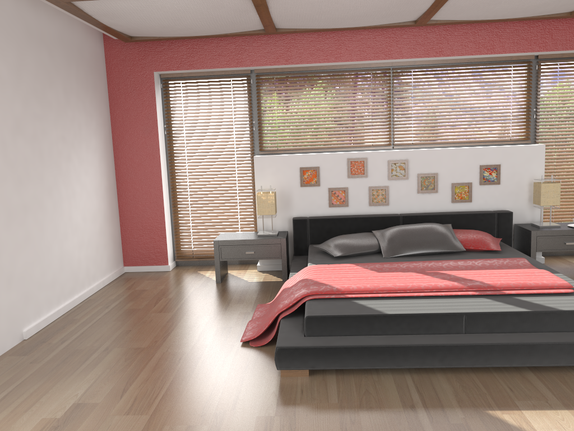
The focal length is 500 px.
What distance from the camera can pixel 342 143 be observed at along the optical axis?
5287mm

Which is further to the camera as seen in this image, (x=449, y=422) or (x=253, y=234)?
(x=253, y=234)

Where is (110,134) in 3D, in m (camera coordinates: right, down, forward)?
(-1.85, -0.85, 5.20)

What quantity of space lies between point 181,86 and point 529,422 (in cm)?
442

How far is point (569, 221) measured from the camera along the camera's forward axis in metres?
5.34

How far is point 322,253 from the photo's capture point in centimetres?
452

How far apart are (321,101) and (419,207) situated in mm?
1510

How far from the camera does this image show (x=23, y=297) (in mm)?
3576

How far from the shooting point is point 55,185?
4070 millimetres

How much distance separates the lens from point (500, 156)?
16.2 feet

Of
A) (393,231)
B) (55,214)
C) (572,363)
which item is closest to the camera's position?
(572,363)

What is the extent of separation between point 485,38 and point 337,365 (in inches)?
147

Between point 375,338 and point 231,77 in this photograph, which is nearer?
point 375,338

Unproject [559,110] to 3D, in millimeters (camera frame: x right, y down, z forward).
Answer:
(2799, -1075, 5112)

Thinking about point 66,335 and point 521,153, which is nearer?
point 66,335

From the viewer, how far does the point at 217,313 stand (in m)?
3.94

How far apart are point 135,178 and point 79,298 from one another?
4.80ft

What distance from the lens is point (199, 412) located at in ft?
8.17

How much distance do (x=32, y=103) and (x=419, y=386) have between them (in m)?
3.36

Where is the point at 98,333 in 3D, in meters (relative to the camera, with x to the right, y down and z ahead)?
(-1.38, 0.86, 3.63)

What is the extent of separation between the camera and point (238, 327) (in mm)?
3632

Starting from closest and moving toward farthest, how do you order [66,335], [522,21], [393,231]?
[66,335] < [393,231] < [522,21]

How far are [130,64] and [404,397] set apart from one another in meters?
4.20
